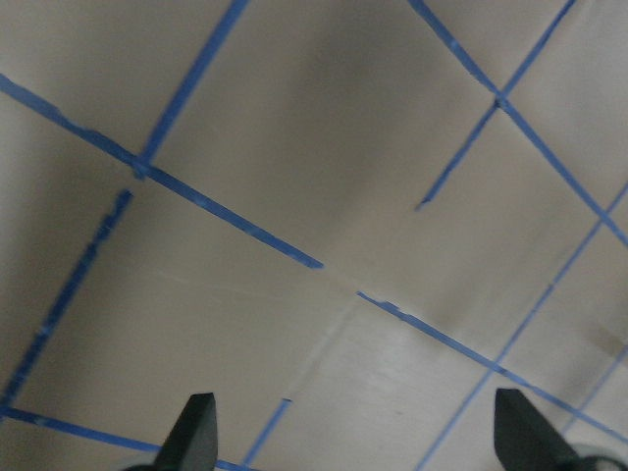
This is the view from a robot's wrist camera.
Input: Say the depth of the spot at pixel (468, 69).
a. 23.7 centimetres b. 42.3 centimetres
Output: b. 42.3 centimetres
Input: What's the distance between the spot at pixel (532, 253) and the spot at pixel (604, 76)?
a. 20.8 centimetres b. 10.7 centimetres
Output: a. 20.8 centimetres
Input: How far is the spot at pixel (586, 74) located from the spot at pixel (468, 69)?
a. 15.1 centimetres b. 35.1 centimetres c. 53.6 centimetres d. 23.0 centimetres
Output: a. 15.1 centimetres
